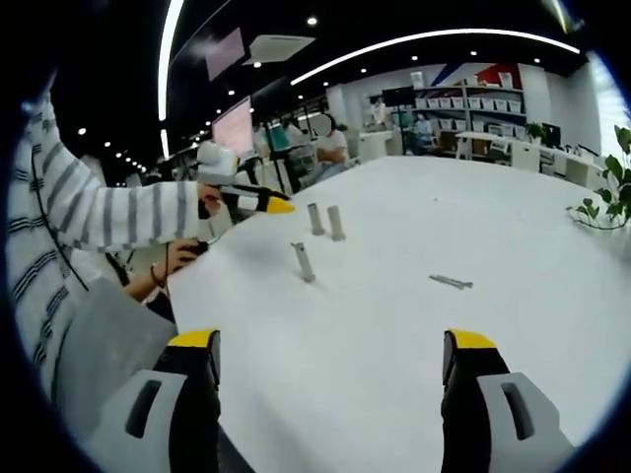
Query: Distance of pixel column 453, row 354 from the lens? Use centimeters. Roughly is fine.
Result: 10cm from the camera.
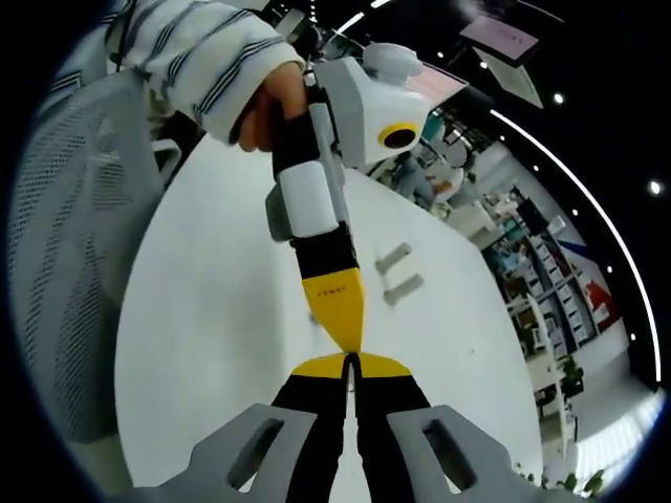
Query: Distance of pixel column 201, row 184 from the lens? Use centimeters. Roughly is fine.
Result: 24cm from the camera.
